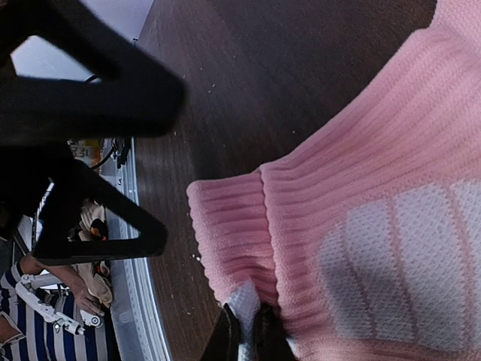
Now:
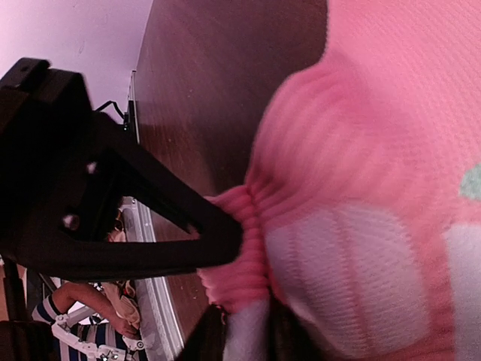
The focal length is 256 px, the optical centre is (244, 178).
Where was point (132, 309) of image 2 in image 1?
[105, 289]
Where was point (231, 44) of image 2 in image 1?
[283, 47]
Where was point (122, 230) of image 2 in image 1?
[101, 205]
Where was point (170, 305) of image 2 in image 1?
[153, 304]
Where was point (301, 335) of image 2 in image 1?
on the gripper
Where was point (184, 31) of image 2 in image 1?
[211, 11]
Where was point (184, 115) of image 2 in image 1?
[200, 110]
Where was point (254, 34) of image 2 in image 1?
[323, 45]
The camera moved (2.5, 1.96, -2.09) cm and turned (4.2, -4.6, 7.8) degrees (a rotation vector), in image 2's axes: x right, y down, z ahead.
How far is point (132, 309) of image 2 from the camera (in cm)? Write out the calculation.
Match in image 1: (105, 289)
Lens distortion: too large to triangulate
Depth ≈ 53.5 cm
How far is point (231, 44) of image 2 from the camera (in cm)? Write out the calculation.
Match in image 1: (283, 47)
Lens distortion: too large to triangulate
Depth ≈ 12.4 cm
